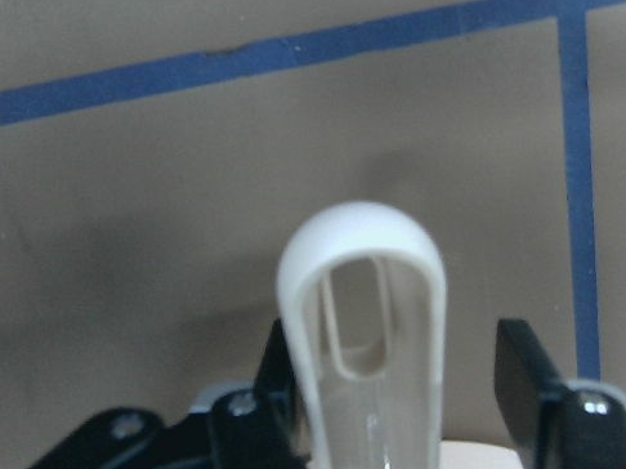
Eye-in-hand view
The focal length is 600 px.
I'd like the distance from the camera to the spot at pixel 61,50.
Approximately 17.9 cm.

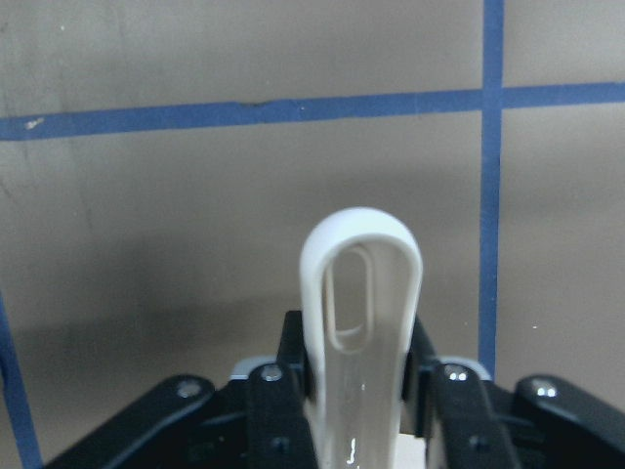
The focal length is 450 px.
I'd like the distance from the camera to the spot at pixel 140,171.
Approximately 19.9 cm.

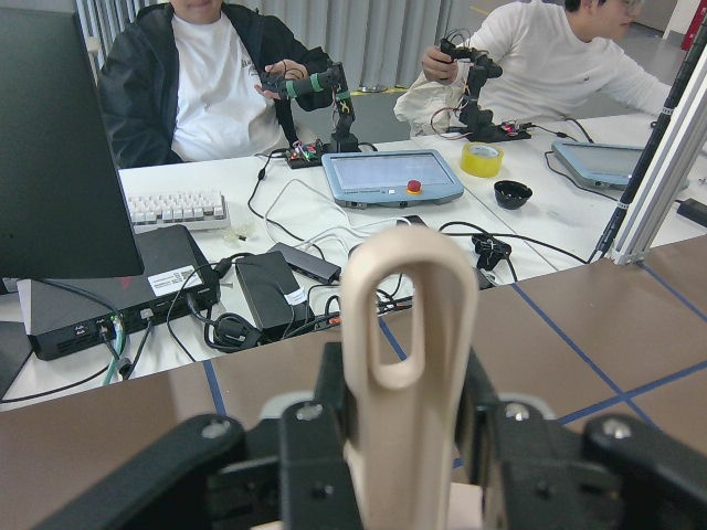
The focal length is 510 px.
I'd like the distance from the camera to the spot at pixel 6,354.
Approximately 73.2 cm.

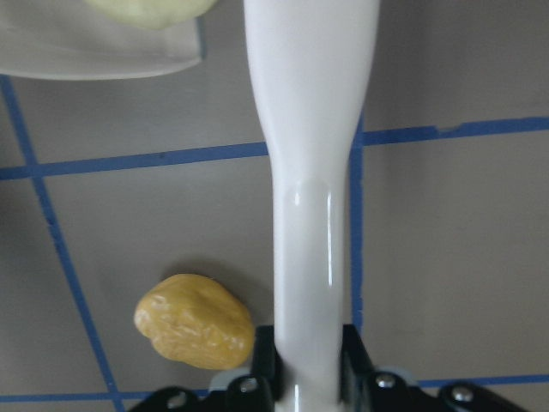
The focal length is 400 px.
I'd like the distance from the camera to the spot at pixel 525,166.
Approximately 27.5 cm.

